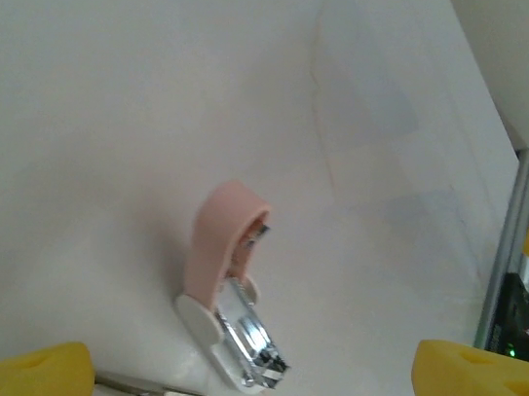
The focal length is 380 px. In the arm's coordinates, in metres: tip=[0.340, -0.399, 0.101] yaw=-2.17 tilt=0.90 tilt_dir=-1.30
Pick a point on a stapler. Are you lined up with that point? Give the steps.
Stapler: pixel (226, 301)
Going straight down, the gripper lands at: (129, 335)
Error right in the picture ≈ 0.033 m
Error up in the picture ≈ 0.014 m
Picture right, in the arm's axes = (cos(yaw), sin(yaw)) = (cos(-2.17), sin(-2.17)) = (-0.564, -0.826)
Picture up, in the arm's axes = (-sin(yaw), cos(yaw)) = (0.826, -0.564)
Move = error right · picture right + error up · picture up = 0.033 · (-0.564, -0.826) + 0.014 · (0.826, -0.564) = (-0.007, -0.035) m
Goal = tip + move = (0.340, -0.399) + (-0.007, -0.035) = (0.333, -0.434) m
Distance to move = √((-0.007)² + (-0.035)²) = 0.036 m
Lined up (within 0.02 m)? 0.036 ≥ 0.02, so no
